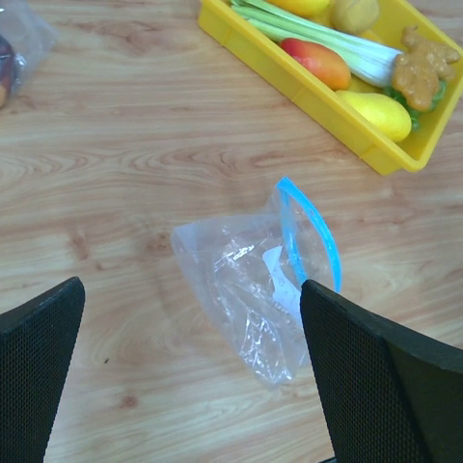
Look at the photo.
**How far forward must the end effector still travel before its fingertips come level with the bag located at (247, 264)? (in cm)**
The approach-axis offset between the TCP and the bag located at (247, 264) is 15.8 cm.

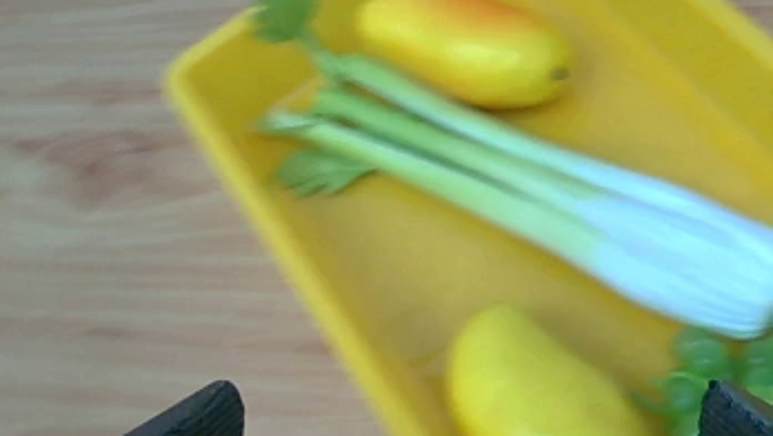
**How far forward must the end effector still travel before its fingertips come level with the yellow tray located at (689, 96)? (in cm)**
The approach-axis offset between the TCP and the yellow tray is 29.7 cm.

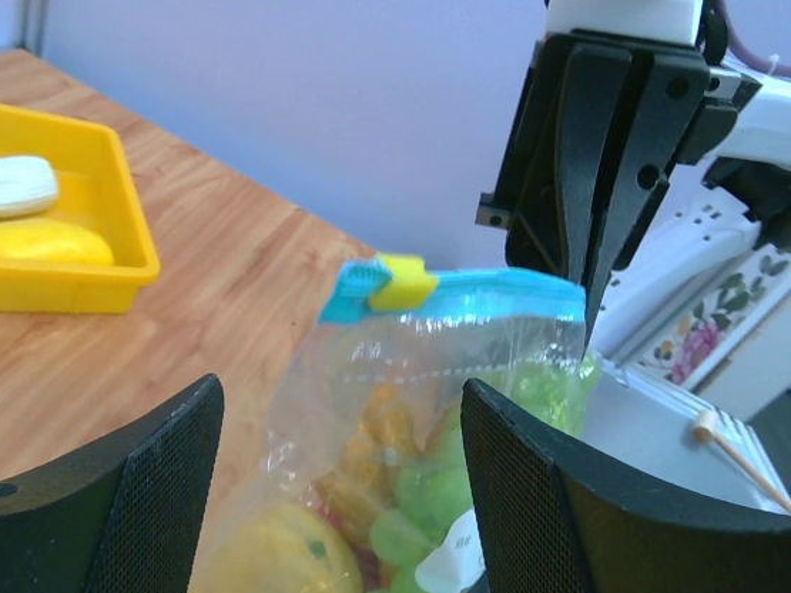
**How far forward must the end effector still travel before its fingertips come level with the light-blue zip strip? (in cm)**
The approach-axis offset between the TCP and the light-blue zip strip is 2.5 cm.

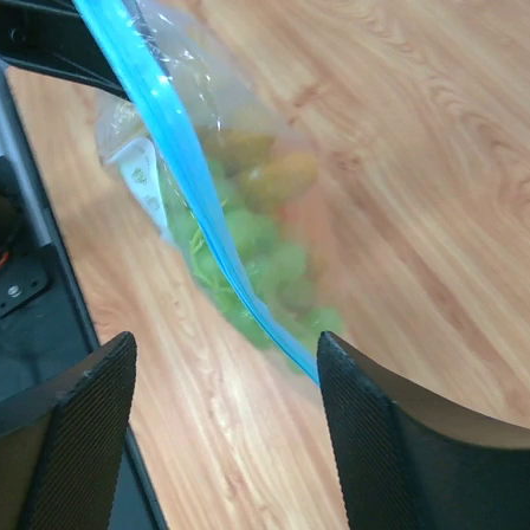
**How far forward must the end effector still travel before its fingertips come level with the light-blue zip strip? (in cm)**
The approach-axis offset between the TCP and the light-blue zip strip is 6.3 cm.

